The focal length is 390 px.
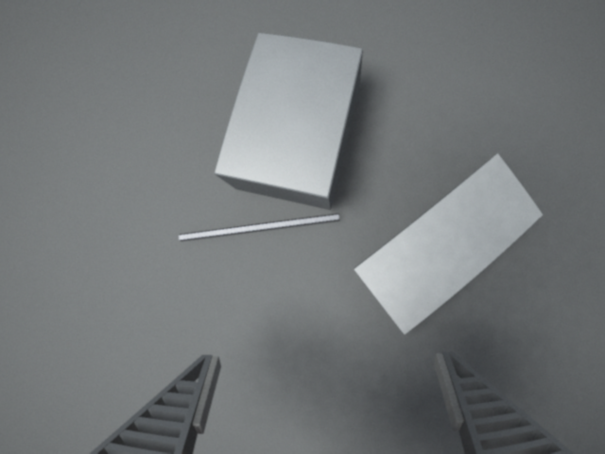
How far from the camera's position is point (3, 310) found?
0.659 feet

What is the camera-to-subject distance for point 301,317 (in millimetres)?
182

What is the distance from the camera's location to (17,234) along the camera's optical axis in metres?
0.204

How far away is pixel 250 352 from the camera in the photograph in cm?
18.2

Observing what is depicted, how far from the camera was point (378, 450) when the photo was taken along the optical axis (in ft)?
0.561

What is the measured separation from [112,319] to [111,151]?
0.094 meters

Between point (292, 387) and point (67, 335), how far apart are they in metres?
0.136

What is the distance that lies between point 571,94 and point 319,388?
0.214 m

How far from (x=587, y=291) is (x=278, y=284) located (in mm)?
166

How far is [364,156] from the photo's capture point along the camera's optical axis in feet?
0.609

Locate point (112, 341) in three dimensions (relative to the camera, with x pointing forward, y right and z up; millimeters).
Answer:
(190, -106, -63)

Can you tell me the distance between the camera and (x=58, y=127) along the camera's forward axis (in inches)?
8.17

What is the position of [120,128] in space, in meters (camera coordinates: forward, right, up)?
(0.202, -0.105, 0.057)

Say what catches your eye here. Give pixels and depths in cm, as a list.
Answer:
- block (448, 244): 15.7 cm

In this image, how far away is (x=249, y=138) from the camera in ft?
0.508
